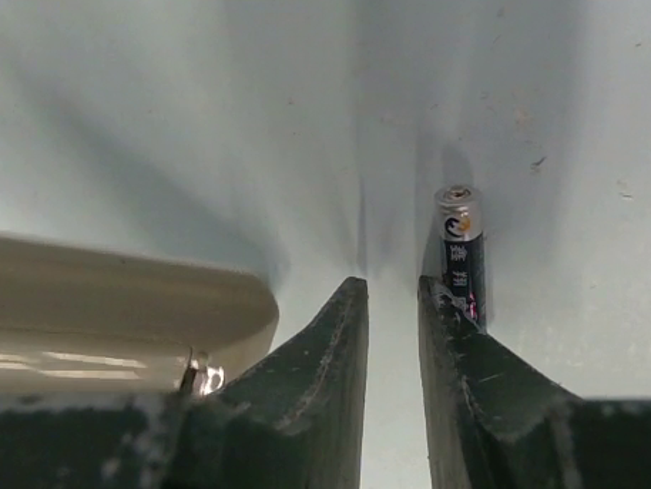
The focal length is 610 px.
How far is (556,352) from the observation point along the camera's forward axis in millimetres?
144

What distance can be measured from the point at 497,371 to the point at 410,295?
67 millimetres

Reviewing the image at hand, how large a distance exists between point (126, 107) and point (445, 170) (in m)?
0.083

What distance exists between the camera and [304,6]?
0.414 feet

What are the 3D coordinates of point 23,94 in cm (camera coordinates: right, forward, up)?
(-8.0, 17.2, 4.0)

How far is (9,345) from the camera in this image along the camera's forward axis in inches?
4.75

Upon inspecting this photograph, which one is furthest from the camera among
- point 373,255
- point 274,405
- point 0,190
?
point 0,190

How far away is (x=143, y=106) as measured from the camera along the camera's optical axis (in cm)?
15.7

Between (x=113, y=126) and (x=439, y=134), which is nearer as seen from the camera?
(x=439, y=134)

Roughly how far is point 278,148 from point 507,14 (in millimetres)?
61

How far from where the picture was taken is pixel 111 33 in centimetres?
15.0

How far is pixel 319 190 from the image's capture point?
5.82 inches

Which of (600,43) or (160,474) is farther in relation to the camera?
(600,43)

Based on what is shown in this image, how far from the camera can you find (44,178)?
0.606 ft

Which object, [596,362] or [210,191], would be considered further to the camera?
[210,191]

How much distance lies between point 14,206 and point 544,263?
15.7 cm

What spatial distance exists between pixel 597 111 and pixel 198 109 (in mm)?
91

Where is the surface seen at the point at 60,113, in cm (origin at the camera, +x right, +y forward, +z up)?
(-6.9, 16.9, 3.5)

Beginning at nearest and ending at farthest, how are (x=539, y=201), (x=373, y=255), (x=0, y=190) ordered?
(x=539, y=201) → (x=373, y=255) → (x=0, y=190)

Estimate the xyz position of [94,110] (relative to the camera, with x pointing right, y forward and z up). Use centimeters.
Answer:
(-5.9, 16.4, 3.5)

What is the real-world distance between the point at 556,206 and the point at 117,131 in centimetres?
11.2

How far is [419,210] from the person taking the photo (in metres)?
0.139

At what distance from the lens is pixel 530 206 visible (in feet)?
0.418
